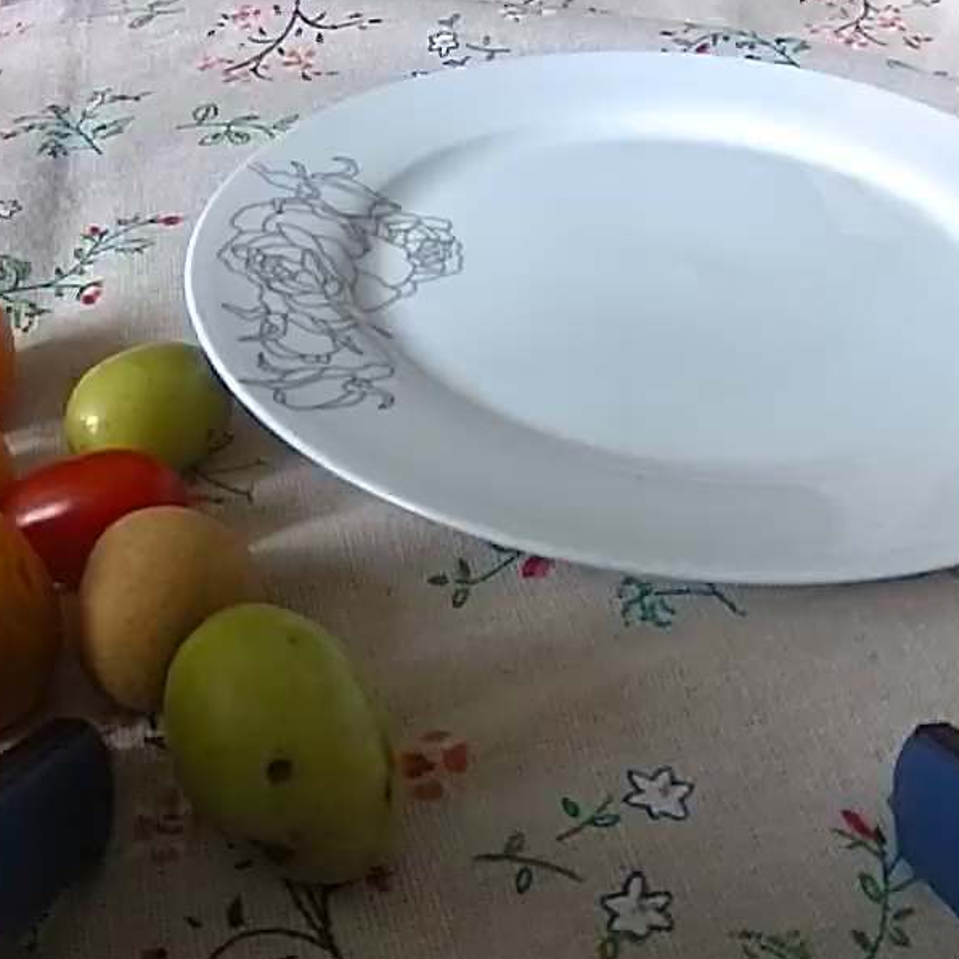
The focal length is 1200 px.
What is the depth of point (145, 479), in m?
0.179
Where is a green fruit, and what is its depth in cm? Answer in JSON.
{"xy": [280, 749], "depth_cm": 13.3}
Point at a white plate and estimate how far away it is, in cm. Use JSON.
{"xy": [726, 322], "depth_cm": 23.2}
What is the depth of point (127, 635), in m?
0.152
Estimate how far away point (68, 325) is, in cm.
24.3
